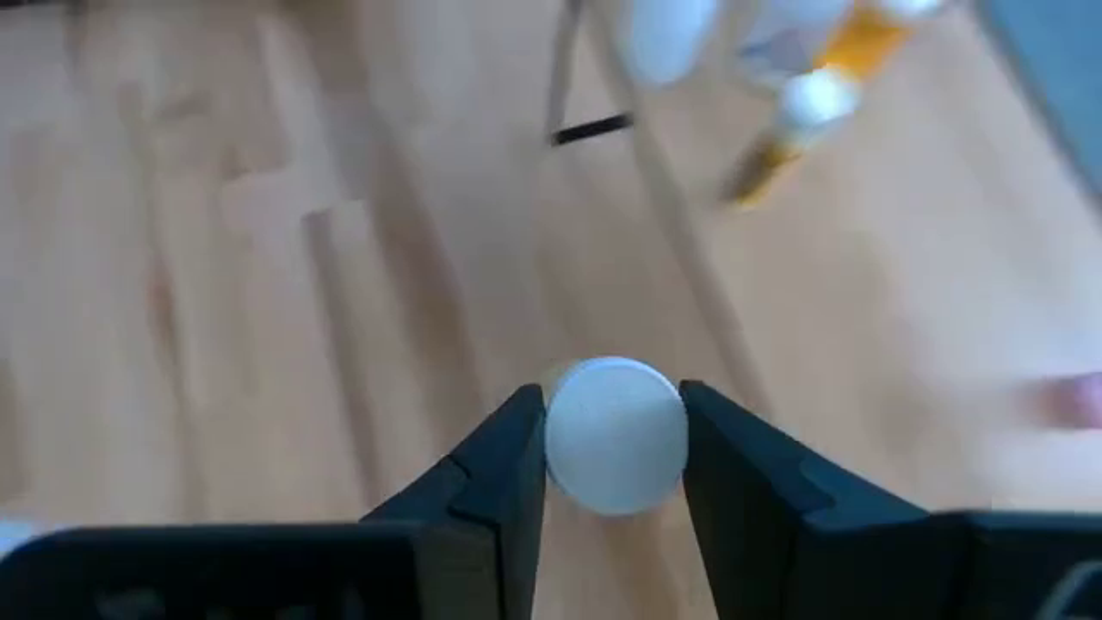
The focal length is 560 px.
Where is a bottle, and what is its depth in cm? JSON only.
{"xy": [820, 93], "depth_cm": 17.9}
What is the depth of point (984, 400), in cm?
23.3
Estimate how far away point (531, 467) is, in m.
0.08
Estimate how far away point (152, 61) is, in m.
0.41
